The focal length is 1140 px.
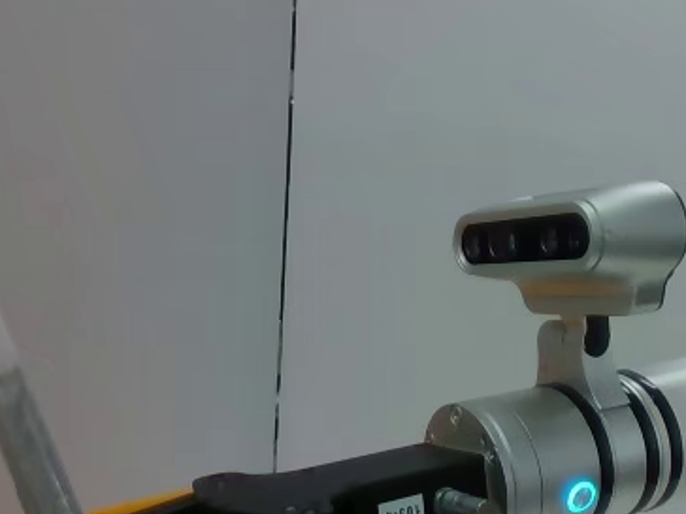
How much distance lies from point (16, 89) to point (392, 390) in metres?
0.402

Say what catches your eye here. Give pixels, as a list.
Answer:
- glue [23, 464]

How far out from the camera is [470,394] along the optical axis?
914mm

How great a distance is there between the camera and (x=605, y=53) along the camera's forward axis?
0.890 metres

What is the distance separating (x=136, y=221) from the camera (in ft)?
2.561

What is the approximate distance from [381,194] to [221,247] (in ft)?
0.485

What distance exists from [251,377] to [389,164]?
0.207m

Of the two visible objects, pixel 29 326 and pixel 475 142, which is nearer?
pixel 29 326

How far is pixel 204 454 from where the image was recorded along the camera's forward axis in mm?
862

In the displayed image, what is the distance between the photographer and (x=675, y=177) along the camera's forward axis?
0.868 metres

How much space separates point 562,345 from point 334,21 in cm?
57.5

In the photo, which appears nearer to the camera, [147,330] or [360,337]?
[147,330]

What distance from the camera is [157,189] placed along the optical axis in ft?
2.628

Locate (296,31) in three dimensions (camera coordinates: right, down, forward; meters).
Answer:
(-0.038, -0.189, 0.980)

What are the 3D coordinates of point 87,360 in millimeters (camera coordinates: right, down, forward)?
(-161, 66, 733)

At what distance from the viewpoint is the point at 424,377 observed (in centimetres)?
92.7

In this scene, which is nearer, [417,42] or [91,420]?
[91,420]

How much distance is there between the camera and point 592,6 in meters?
0.895
